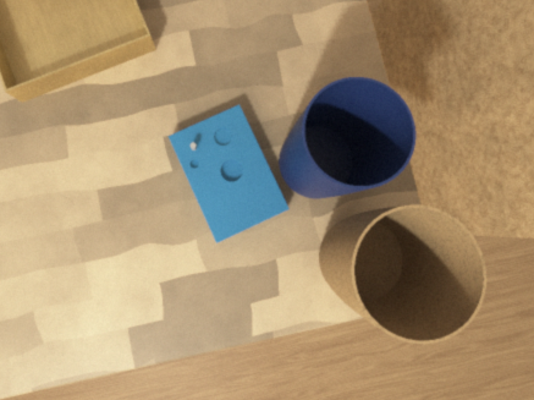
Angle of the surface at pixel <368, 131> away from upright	1 deg
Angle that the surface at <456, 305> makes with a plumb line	0 deg
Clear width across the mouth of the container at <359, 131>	3.2 inches
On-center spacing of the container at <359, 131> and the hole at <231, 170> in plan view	3.6 inches
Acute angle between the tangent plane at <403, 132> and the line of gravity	0 deg
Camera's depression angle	83 deg
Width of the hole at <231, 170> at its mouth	0.9 inches
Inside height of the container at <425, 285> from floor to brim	4.9 inches
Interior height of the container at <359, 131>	5.5 inches
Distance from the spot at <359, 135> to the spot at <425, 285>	6.0 inches
